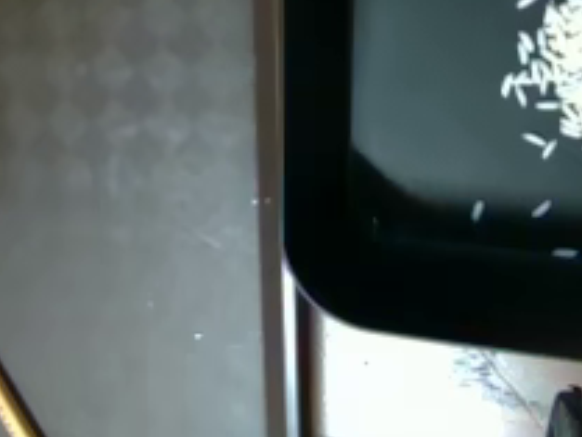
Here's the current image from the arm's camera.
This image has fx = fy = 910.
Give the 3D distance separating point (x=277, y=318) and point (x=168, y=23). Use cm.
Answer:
roughly 9.9 cm
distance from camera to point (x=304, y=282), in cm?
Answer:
Point (x=304, y=282) sits about 24.7 cm away.
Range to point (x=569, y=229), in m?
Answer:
It's about 0.261 m away.
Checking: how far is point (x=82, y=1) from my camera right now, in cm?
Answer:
About 27.3 cm.
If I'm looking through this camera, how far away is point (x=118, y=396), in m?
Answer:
0.325 m, roughly.
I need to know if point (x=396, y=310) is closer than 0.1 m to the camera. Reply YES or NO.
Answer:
NO
